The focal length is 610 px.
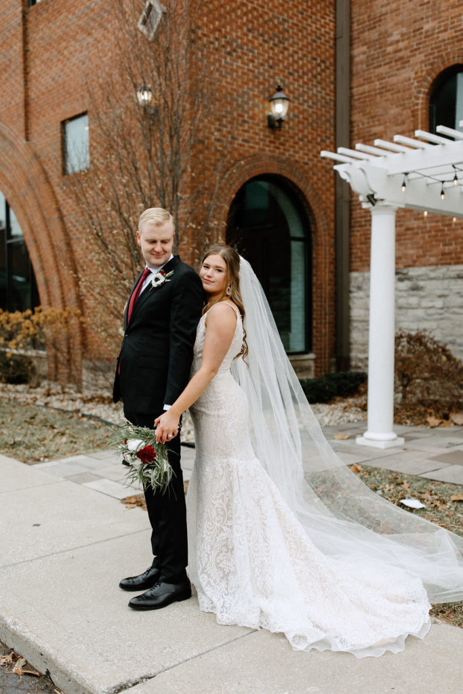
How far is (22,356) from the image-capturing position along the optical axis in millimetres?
12344

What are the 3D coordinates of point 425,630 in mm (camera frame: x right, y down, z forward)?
(907, 1327, 2842)

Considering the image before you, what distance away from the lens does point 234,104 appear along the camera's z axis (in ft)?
30.1

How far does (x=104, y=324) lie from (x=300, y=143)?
177 inches

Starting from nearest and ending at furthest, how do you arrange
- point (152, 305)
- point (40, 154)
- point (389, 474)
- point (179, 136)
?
1. point (152, 305)
2. point (389, 474)
3. point (179, 136)
4. point (40, 154)

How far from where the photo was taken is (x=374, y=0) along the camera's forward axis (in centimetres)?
1022

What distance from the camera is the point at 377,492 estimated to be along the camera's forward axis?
508 cm

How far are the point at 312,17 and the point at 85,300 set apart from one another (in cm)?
627

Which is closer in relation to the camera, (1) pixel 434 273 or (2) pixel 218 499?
(2) pixel 218 499

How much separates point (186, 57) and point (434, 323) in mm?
5407

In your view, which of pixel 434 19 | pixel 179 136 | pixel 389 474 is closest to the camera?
pixel 389 474

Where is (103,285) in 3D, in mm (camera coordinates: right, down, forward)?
(-2059, -986, 9766)

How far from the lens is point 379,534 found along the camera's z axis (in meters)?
3.95

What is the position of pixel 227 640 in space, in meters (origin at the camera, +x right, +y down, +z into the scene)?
(-0.02, 1.36, 2.81)

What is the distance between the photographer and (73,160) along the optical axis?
11.1 meters

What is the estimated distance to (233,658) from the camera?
2.66m

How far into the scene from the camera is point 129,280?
8422mm

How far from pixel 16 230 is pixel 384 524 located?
1203 cm

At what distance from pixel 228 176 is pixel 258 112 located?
129 cm

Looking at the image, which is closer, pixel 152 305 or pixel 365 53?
pixel 152 305

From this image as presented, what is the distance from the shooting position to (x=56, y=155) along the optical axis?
1159cm

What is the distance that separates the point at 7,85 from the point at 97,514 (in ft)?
36.3

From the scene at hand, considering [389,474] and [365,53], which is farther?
[365,53]
